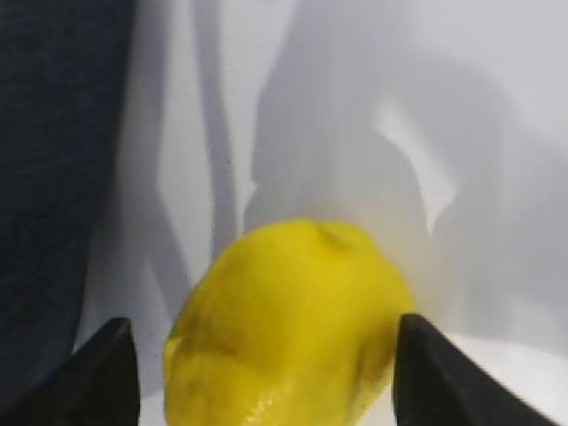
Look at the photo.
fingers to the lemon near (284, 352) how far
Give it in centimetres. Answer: 0.5 centimetres
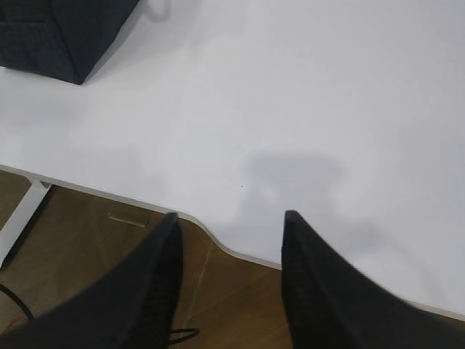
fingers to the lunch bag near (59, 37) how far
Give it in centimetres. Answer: 36.6 centimetres
